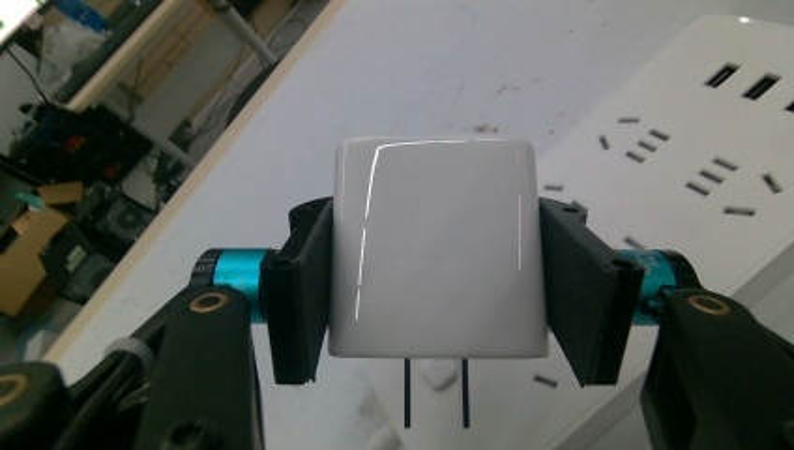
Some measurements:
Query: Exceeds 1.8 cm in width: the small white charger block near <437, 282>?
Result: Yes
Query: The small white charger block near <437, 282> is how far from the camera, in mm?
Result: 77 mm
